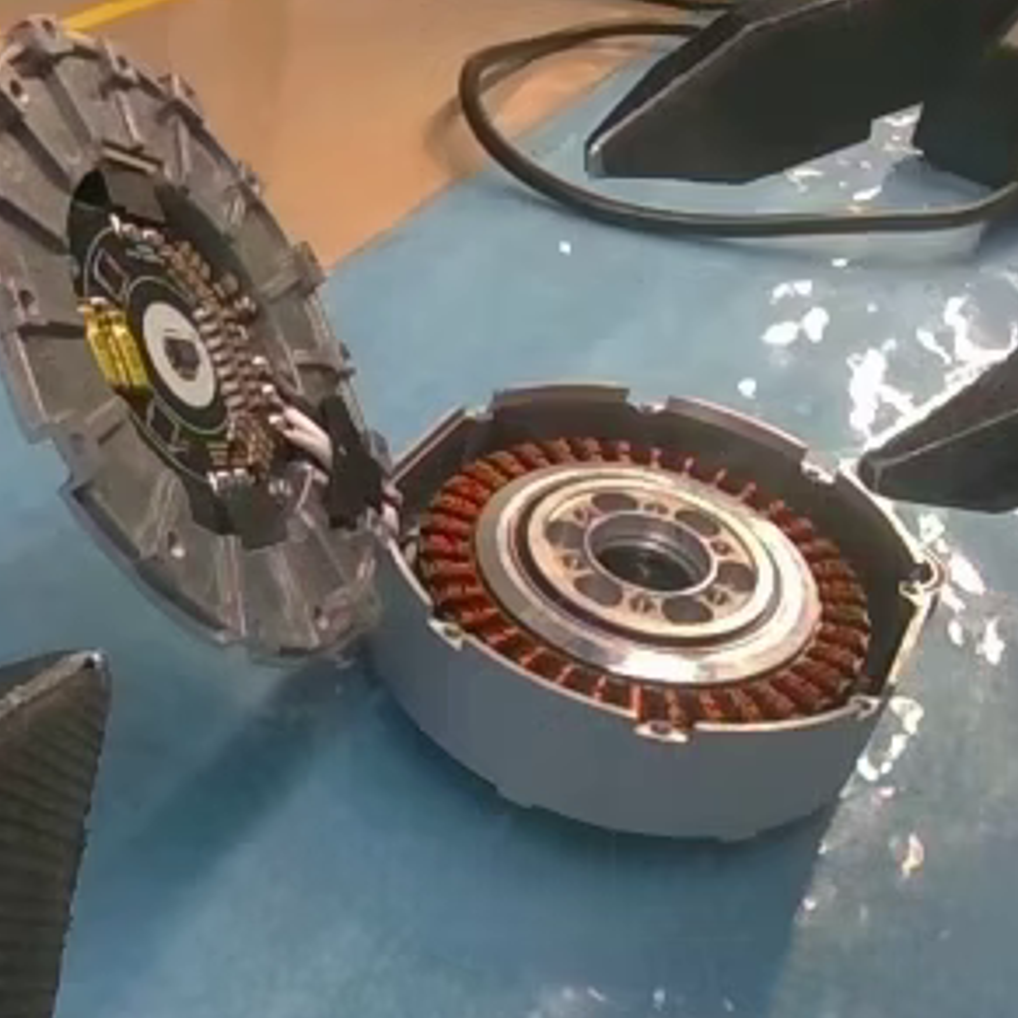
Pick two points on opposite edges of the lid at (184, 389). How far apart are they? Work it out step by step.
Actual size ≈ 8.9 cm
Endpoints: (65, 31), (273, 655)
Size in the image = sqrt((273 - 65)^2 + (655 - 31)^2) = 658 px
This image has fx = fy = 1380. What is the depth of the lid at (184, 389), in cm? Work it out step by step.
Depth = focal length * actual size / size in the image = 1380 * 8.9 / 658 = 18.7 cm
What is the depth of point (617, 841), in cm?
21.5
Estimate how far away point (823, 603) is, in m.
0.235
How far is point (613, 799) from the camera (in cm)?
20.5
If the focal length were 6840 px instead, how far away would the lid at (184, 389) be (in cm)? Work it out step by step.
Depth = focal length * actual size / size in the image = 6840 * 8.9 / 658 = 92.5 cm
